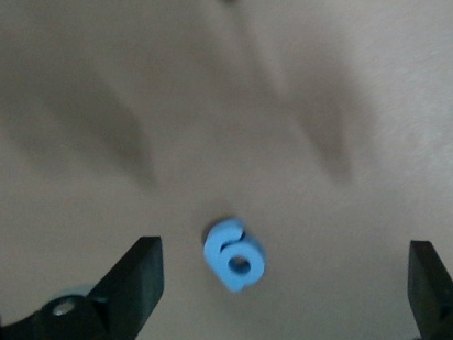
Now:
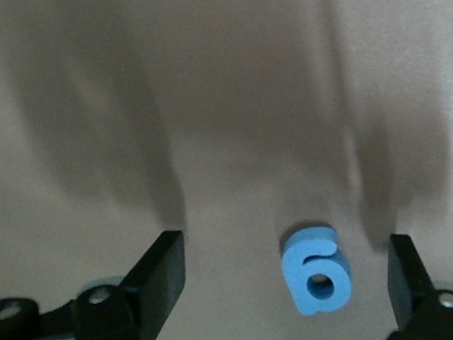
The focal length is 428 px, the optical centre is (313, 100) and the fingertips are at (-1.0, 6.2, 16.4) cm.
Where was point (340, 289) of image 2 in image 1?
[255, 265]
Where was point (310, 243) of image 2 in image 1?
[223, 234]
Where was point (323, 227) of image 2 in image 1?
[230, 219]
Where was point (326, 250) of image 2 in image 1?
[235, 236]
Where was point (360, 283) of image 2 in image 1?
[270, 257]
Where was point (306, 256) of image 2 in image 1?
[221, 244]
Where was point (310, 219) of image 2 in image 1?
[219, 215]
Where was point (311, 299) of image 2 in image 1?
[236, 278]
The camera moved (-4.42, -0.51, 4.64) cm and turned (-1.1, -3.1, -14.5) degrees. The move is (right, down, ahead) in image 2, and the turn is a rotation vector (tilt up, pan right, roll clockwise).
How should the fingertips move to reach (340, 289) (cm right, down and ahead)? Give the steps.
In image 1: (255, 265)
Lens distortion: small
With the camera's turn undone = (255, 265) rotated by (1.1, 3.1, 14.5) degrees = (241, 238)
Disparity in x = 241 - 340 = -99 px
Pixels from centre = 241 - 313 = -72 px
Depth = (focal length × move right - pixels from centre × move ahead) / disparity = (428 × (-4.42) - (-72) × 4.64) / (-99) = (-1891.76 - (-334.08)) / (-99) = -1557.68 / (-99) = 15.7 cm
Right of the camera = (x - centre x) × depth / focal length = (340 - 313) × 15.7 / 428 = 1.0 cm
Down from the camera = (y - centre y) × depth / focal length = (289 - 100) × 15.7 / 428 = 6.9 cm
Offset = (right, down, depth) - fingertips = (1.0, 6.9, 15.7) - (-1.0, 6.2, 16.4) = (2.0, 0.7, -0.7) cm
Between the fingers? maybe
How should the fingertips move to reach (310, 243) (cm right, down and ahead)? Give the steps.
In image 1: (223, 234)
Lens distortion: small
With the camera's turn undone = (223, 234) rotated by (1.1, 3.1, 14.5) degrees = (218, 200)
Disparity in x = 218 - 310 = -92 px
Pixels from centre = 218 - 313 = -95 px
Depth = (focal length × move right - pixels from centre × move ahead) / disparity = (428 × (-4.42) - (-95) × 4.64) / (-92) = (-1891.76 - (-440.8)) / (-92) = -1450.96 / (-92) = 15.8 cm
Right of the camera = (x - centre x) × depth / focal length = (310 - 313) × 15.8 / 428 = -0.1 cm
Down from the camera = (y - centre y) × depth / focal length = (243 - 100) × 15.8 / 428 = 5.3 cm
Offset = (right, down, depth) - fingertips = (-0.1, 5.3, 15.8) - (-1.0, 6.2, 16.4) = (0.9, -0.9, -0.6) cm
Between the fingers? yes
